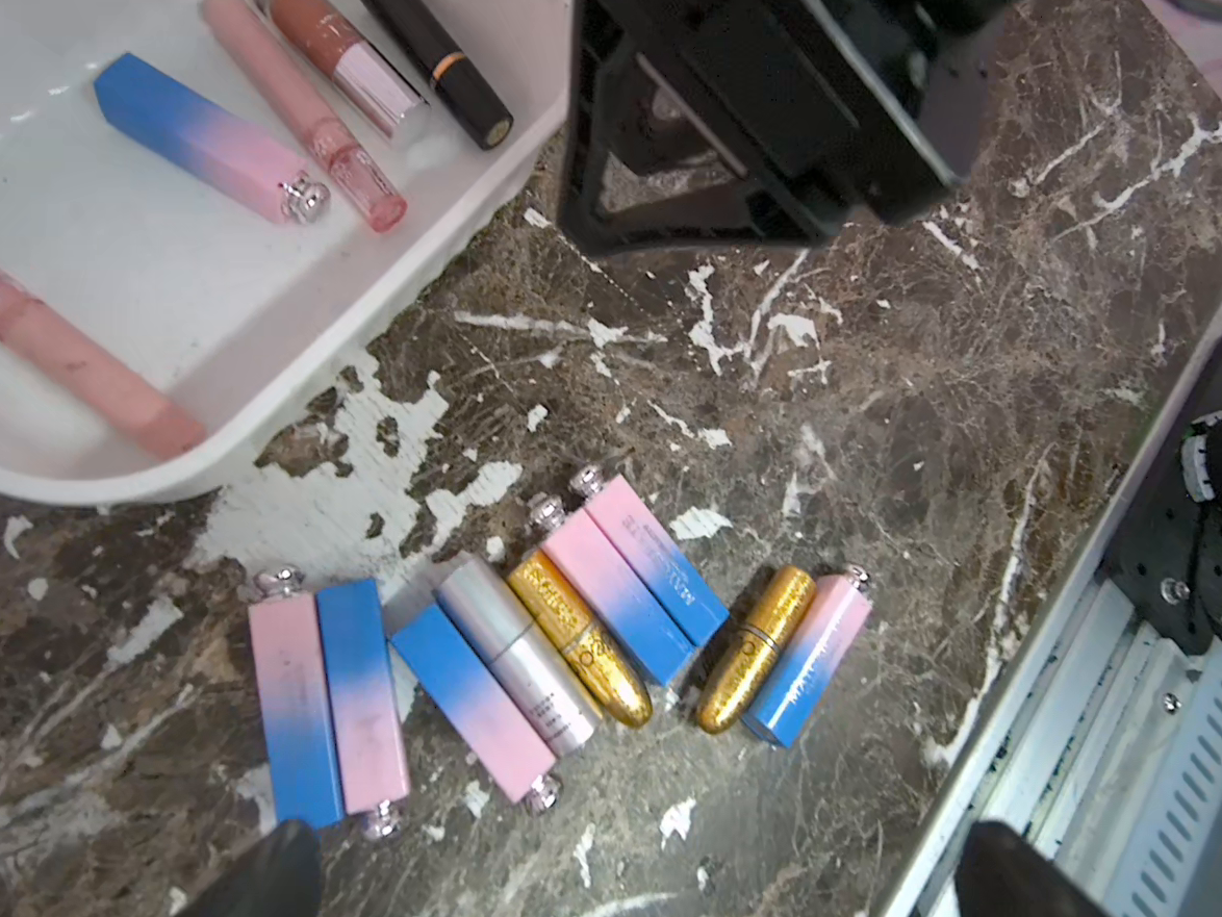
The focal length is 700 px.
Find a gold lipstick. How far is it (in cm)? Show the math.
Position in the image: (770, 623)
Edges: (707, 731), (802, 570)
Span in pixels = √((802 − 707)² + (731 − 570)²) = 187 px
Physical span ≈ 7.3 cm
Depth = focal length × physical span ÷ span in pixels = 700 × 7.3 ÷ 187 = 27.3 cm
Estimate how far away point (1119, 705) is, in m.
0.351
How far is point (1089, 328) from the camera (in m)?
0.409
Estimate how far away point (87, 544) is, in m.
0.234
